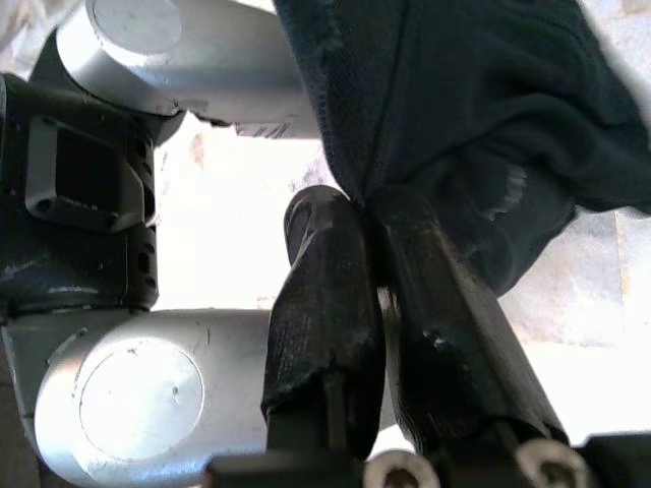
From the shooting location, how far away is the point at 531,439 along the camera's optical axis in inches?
2.62

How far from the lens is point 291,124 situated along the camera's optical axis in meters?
0.322

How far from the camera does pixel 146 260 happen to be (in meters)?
0.245

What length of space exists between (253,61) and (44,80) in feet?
0.417

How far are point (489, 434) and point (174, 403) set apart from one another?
0.163 meters

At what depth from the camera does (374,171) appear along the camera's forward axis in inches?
3.67

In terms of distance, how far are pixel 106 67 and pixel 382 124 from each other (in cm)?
21.9

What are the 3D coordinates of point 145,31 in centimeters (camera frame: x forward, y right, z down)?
(24.0, -10.7, -12.3)

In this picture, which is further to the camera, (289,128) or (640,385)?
(640,385)

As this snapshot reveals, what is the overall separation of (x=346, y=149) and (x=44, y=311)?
19.1 centimetres

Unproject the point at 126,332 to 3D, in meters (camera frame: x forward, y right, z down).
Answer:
(0.194, -0.095, 0.045)

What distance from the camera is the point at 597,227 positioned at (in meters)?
0.694

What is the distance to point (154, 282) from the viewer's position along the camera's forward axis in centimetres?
24.8

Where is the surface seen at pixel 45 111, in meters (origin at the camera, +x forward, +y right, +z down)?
(0.209, -0.145, -0.065)

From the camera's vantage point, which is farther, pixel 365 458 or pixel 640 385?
pixel 640 385

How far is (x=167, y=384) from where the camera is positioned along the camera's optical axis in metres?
0.190

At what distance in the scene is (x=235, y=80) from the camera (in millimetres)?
274

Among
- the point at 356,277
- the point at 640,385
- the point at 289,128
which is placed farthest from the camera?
the point at 640,385

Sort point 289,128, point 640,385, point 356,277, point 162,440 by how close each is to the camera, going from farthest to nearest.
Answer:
point 640,385
point 289,128
point 162,440
point 356,277

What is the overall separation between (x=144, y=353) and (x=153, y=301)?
0.196ft

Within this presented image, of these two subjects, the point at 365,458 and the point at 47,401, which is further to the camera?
the point at 47,401

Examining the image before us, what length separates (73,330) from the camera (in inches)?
7.99

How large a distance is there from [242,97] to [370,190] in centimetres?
22.2
